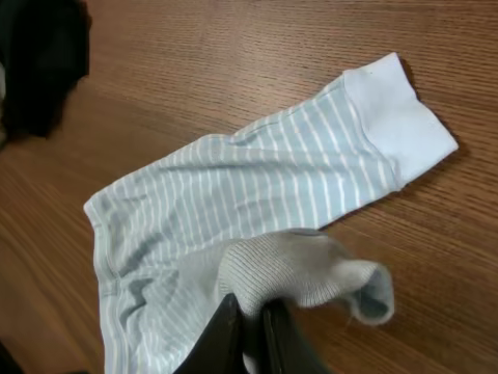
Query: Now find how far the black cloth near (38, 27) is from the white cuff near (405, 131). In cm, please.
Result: 37.8 centimetres
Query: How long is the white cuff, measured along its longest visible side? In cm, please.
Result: 7.2 centimetres
